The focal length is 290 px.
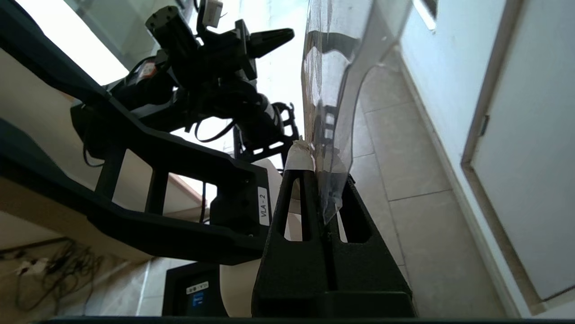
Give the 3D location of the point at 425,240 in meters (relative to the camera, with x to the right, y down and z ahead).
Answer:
(0.595, 0.328, 1.286)

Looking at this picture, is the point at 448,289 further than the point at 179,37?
Yes

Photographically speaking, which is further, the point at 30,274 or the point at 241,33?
the point at 30,274

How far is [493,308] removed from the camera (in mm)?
1083

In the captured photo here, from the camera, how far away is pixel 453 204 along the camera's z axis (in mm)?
1326

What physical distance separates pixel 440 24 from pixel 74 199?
4.142 ft

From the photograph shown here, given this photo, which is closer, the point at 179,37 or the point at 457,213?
the point at 179,37

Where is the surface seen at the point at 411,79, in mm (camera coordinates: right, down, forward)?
(711, -499, 1714)

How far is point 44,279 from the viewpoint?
190.3cm

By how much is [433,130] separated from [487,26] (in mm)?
766

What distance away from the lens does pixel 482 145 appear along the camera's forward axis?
1.05 m

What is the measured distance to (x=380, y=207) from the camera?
4.708 feet

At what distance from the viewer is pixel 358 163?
1.62m

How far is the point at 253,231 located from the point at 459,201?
1304 mm

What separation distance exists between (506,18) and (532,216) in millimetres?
538

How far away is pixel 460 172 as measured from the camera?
1246 millimetres

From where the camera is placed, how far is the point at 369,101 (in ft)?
6.00
